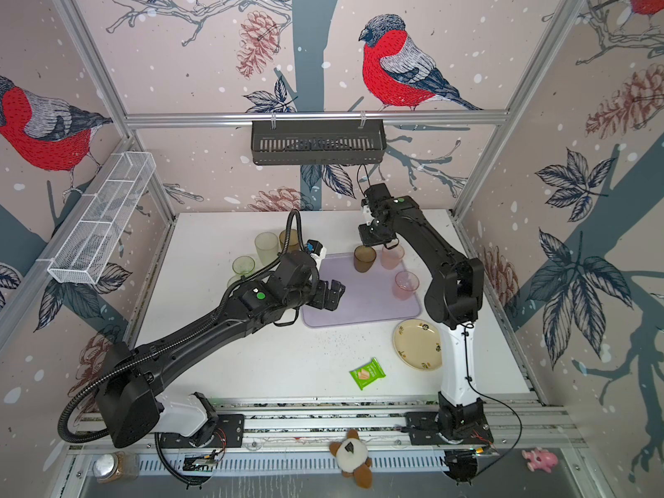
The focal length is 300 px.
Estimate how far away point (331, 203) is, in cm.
124.0
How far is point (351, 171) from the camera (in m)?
1.133
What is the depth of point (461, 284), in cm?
63.7
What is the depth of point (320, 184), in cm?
117.1
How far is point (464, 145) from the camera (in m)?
1.037
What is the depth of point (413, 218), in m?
0.681
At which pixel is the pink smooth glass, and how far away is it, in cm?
(402, 289), 92.2 cm
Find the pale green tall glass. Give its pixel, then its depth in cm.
(270, 248), 98.0 cm
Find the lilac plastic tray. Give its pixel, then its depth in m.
(371, 299), 0.996 m
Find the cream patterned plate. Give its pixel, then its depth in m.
(417, 342), 0.873 m
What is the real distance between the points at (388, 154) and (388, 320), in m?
0.573
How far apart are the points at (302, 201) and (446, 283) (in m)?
0.756
